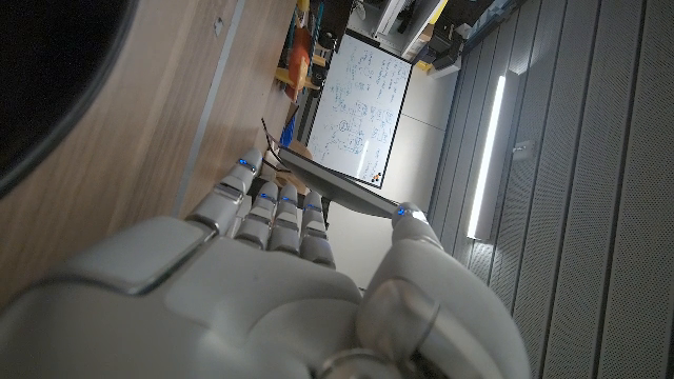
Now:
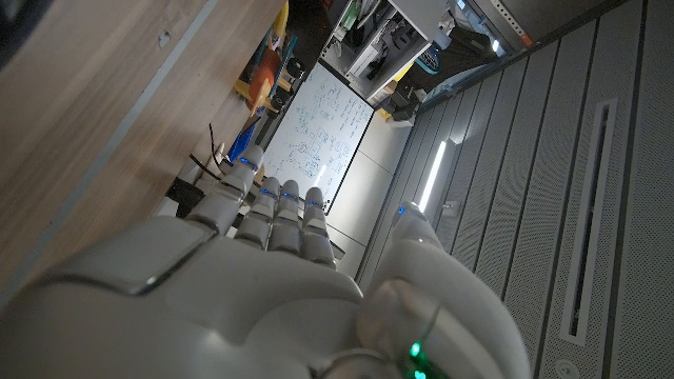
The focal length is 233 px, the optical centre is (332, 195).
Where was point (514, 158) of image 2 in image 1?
[606, 68]
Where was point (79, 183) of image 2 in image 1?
[181, 180]
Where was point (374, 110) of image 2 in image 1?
[412, 64]
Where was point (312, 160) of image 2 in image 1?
[355, 136]
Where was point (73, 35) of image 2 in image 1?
[155, 30]
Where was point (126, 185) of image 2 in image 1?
[212, 182]
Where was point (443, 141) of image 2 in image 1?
[502, 76]
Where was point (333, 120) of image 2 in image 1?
[369, 89]
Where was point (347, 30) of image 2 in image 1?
out of view
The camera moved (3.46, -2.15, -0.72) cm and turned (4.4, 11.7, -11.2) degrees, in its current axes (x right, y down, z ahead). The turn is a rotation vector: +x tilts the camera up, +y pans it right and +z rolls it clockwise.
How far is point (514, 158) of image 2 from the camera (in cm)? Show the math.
Same point in image 1: (606, 68)
Lens distortion: small, but non-square pixels can throw off triangulation
Depth by eye: about 148.3 cm
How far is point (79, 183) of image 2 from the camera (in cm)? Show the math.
Same point in image 1: (181, 180)
Lens distortion: small
Without the rotation = (181, 180) rotated by (-4.4, -11.7, 11.2) degrees = (109, 158)
Shift in x = 109 - 79 = 30 px
Pixels from centre = 109 - 332 = -223 px
Depth = (focal length * move right - pixels from centre * move ahead) / shift = (233 * 3.46 - (-223) * (-0.72)) / 30 = (806.18 - 160.56) / 30 = 645.62 / 30 = 21.5 cm
